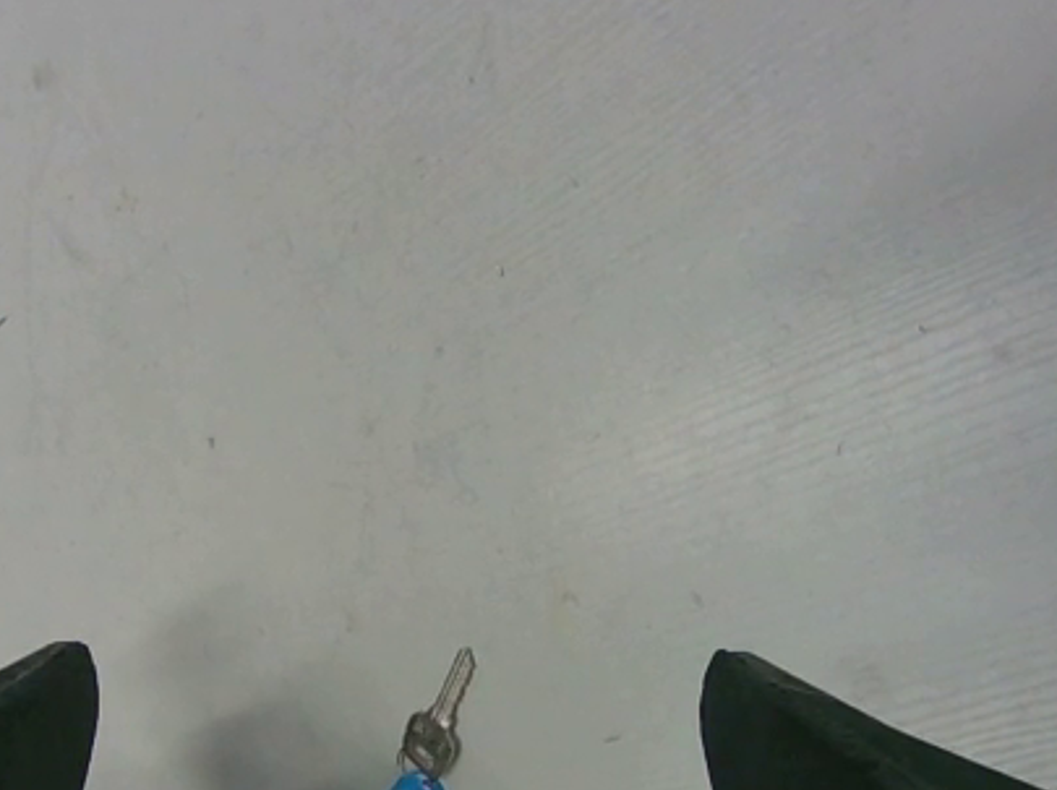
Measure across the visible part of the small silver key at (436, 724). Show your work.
Real size ≈ 4.5 cm
Endpoints: (424, 773), (452, 662)
Size in pixels = sqrt((452 - 424)^2 + (773 - 662)^2) = 114 px
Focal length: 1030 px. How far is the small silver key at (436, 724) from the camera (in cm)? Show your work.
Depth = focal length * real size / size in pixels = 1030 * 4.5 / 114 = 40.7 cm
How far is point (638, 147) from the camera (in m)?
0.318
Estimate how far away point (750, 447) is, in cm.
30.5
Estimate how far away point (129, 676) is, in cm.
50.8
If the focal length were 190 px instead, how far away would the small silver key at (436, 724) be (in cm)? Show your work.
Depth = focal length * real size / size in pixels = 190 * 4.5 / 114 = 7.5 cm
